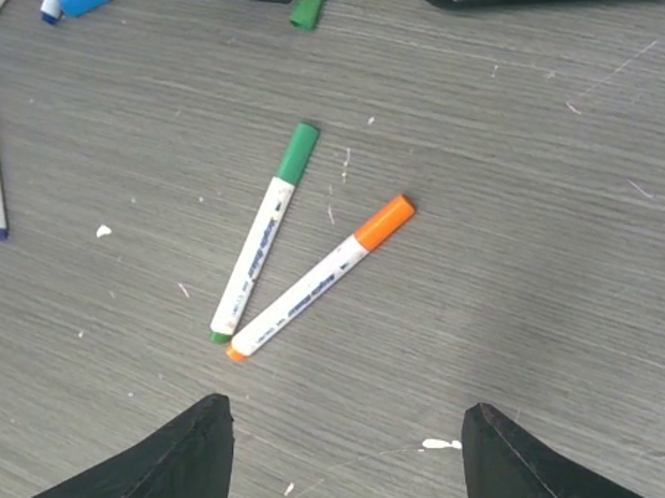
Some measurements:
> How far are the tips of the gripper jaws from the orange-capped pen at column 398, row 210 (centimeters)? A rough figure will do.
About 18 centimeters
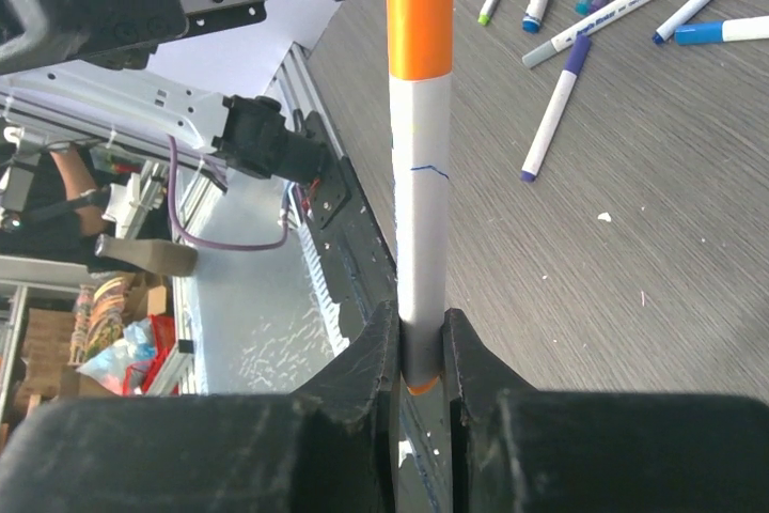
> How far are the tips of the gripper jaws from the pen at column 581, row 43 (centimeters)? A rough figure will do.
About 31 centimeters
